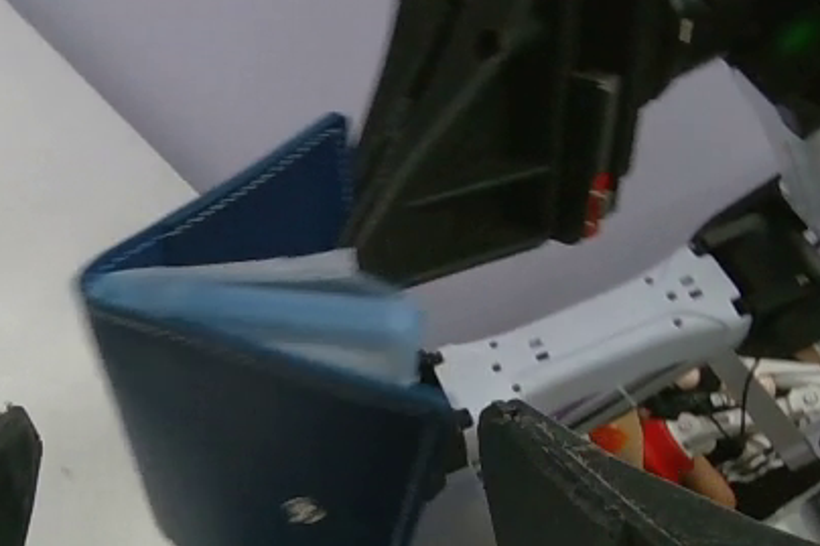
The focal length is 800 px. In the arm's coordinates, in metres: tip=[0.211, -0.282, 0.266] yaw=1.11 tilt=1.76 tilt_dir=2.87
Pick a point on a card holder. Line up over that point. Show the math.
Card holder: pixel (285, 463)
Spot straight below the gripper: (259, 420)
Error right in the image ≈ 0.013 m
Error up in the image ≈ 0.002 m
Image right, in the arm's axes = (cos(yaw), sin(yaw)) = (cos(1.11), sin(1.11)) = (0.445, 0.896)
Image up, in the arm's axes = (-sin(yaw), cos(yaw)) = (-0.896, 0.445)
Move = error right * image right + error up * image up = 0.013 * (0.445, 0.896) + 0.002 * (-0.896, 0.445) = (0.004, 0.013) m
New position = tip + move = (0.211, -0.282) + (0.004, 0.013) = (0.215, -0.269) m
Distance to move = sqrt(0.004^2 + 0.013^2) = 0.014 m
Lined up already (within 0.02 m)? 0.014 < 0.02, so yes
